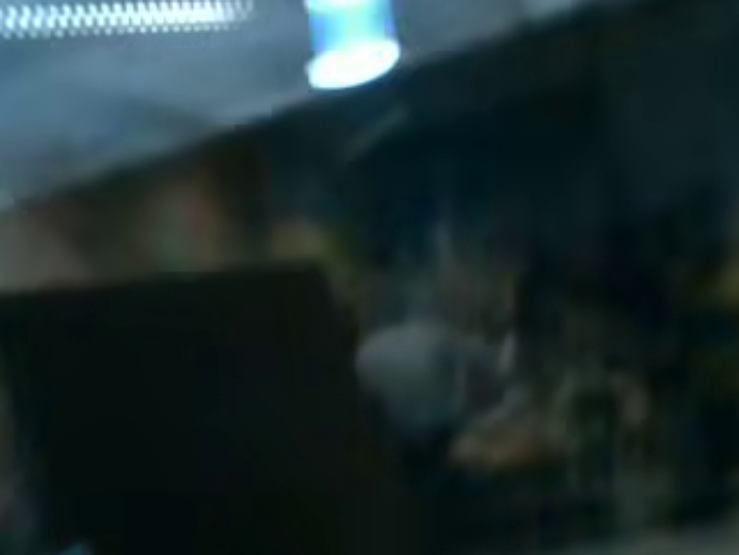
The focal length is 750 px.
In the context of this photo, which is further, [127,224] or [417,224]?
[417,224]

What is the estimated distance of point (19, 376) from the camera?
1195 mm

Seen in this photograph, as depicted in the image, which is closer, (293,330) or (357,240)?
(293,330)

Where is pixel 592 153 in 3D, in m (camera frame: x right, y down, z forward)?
(0.486, -0.271, 1.588)

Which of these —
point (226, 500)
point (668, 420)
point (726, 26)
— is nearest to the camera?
point (226, 500)

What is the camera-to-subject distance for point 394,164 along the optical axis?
1.629m

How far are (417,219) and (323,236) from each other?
0.657ft

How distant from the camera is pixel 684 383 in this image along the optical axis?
1.472 meters

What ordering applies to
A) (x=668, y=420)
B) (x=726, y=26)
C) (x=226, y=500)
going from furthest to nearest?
(x=726, y=26)
(x=668, y=420)
(x=226, y=500)

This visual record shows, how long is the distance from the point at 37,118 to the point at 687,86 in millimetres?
1310

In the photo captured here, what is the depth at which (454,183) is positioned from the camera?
161.8 cm

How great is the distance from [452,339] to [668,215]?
21.19 inches

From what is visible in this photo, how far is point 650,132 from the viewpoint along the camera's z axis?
157.0 cm

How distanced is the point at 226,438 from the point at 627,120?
41.28 inches

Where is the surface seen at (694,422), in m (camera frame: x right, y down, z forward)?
(0.672, 0.300, 1.454)

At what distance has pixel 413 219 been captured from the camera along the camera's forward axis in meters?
1.612

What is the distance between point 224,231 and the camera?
5.085 feet

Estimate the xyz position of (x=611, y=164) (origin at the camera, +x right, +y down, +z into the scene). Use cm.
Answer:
(52.5, -24.6, 157.9)

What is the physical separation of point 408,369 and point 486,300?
8.66 inches

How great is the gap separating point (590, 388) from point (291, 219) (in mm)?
712

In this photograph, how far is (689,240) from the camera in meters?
1.524

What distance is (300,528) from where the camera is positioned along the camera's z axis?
119.9 cm
